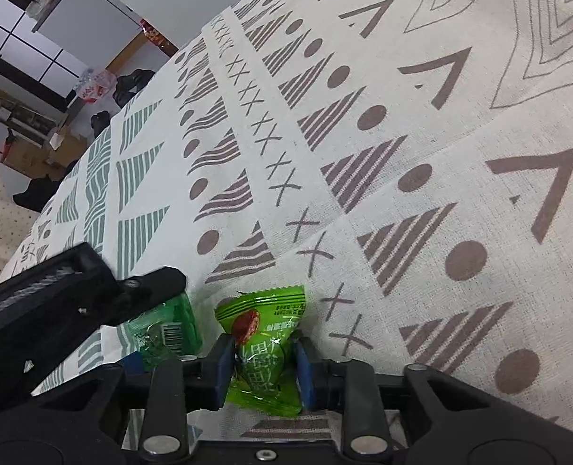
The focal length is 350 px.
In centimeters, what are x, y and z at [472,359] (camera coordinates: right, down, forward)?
(6.7, 4.4, 10.8)

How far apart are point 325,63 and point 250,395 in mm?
197

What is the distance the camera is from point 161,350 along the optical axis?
0.168 meters

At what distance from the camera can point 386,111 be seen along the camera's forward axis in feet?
0.557

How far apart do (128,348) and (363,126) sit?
0.207 metres

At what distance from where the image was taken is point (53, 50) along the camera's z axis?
7.210 ft

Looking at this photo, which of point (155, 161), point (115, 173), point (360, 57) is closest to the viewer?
point (360, 57)

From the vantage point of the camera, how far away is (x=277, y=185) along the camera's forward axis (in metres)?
0.198

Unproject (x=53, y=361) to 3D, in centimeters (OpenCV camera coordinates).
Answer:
(-9.0, 4.9, 10.9)

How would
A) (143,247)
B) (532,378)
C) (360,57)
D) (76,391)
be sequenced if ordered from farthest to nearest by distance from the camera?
(143,247), (360,57), (532,378), (76,391)

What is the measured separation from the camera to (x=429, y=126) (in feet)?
0.501

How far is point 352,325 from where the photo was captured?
0.471ft

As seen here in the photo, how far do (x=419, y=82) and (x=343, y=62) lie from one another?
5.7cm

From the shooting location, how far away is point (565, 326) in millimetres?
91

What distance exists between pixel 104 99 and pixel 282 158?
7.543 ft

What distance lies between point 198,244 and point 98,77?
7.847 feet

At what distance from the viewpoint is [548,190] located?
110 mm

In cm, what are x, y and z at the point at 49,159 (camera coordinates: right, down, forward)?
(-135.5, -44.8, 167.8)

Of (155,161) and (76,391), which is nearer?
(76,391)

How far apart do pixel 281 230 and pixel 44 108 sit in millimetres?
3405

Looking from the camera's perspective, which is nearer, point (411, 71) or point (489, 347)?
point (489, 347)

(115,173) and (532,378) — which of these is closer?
(532,378)

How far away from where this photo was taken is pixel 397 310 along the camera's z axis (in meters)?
0.134
